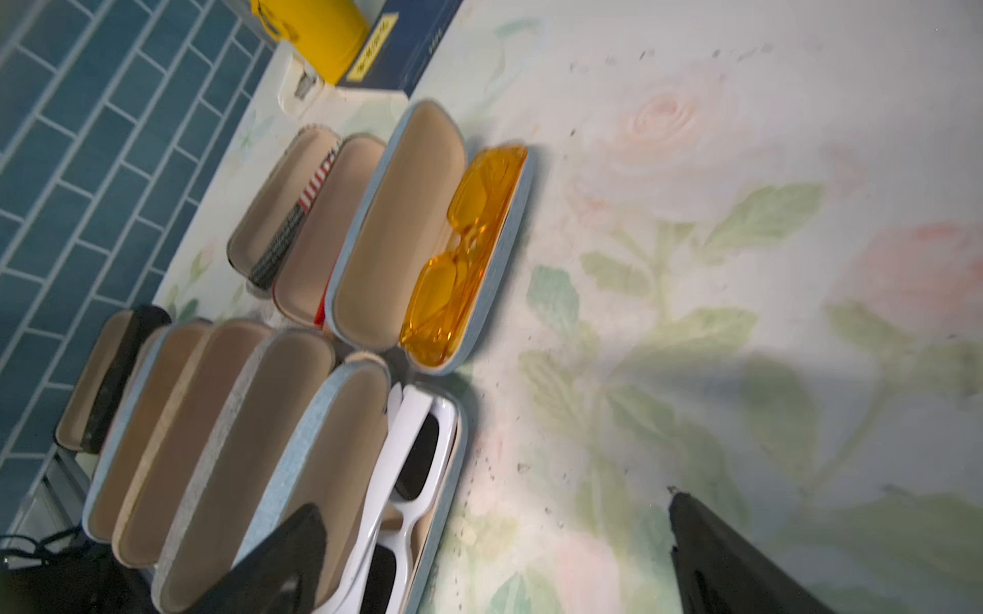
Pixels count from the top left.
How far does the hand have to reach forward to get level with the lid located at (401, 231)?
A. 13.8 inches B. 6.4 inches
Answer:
B.
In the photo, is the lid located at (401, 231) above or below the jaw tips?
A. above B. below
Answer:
A.
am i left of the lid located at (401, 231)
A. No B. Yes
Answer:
A.
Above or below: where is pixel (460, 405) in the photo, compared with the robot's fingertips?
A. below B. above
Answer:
B.
